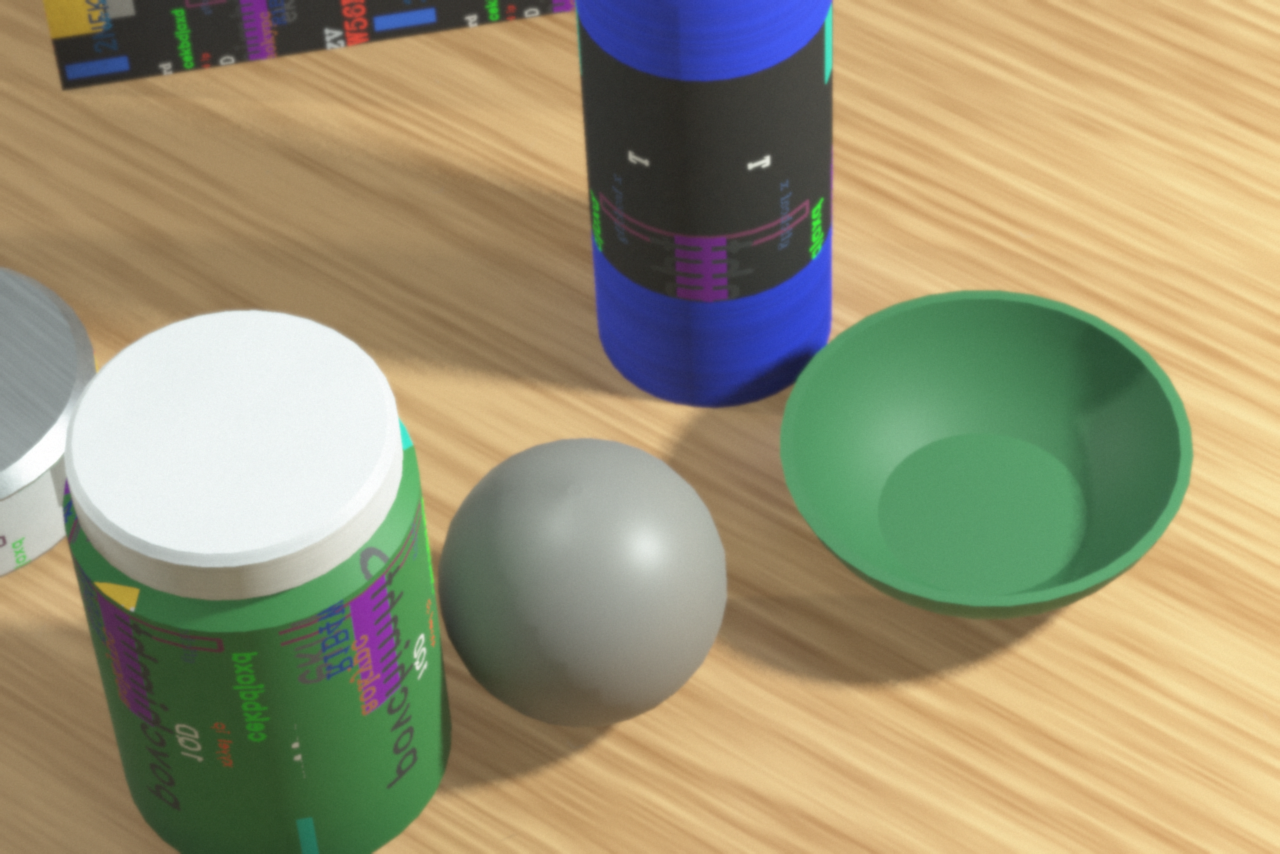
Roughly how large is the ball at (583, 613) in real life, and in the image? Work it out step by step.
Actual size ≈ 6.5 cm
Edges: (574, 438), (589, 726)
Size in pixels = √((589 − 574)² + (726 − 438)²) = 288 px
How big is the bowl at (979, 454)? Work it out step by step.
Actual size ≈ 9.7 cm
Edges: (780, 454), (1193, 454)
Size in pixels = 1193 − 780 = 413 px
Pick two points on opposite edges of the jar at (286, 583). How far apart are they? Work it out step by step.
Actual size ≈ 7.5 cm
Edges: (84, 610), (431, 565)
Size in pixels = √((431 − 84)² + (610 − 565)²) = 350 px
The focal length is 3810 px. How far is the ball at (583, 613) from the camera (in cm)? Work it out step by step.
Distance = focal length × actual size ÷ size in pixels = 3810 × 6.5 ÷ 288 = 86.0 cm
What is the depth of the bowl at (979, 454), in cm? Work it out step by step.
Distance = focal length × actual size ÷ size in pixels = 3810 × 9.7 ÷ 413 = 89.5 cm
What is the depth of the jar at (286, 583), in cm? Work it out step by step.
Distance = focal length × actual size ÷ size in pixels = 3810 × 7.5 ÷ 350 = 81.6 cm
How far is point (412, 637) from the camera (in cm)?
82.9
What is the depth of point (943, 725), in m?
0.889
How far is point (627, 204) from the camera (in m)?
0.908
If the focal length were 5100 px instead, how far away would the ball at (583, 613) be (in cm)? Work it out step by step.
Distance = focal length × actual size ÷ size in pixels = 5100 × 6.5 ÷ 288 = 115.1 cm
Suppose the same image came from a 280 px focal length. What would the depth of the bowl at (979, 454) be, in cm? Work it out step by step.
Distance = focal length × actual size ÷ size in pixels = 280 × 9.7 ÷ 413 = 6.6 cm
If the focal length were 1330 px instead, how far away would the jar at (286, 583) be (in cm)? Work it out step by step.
Distance = focal length × actual size ÷ size in pixels = 1330 × 7.5 ÷ 350 = 28.5 cm
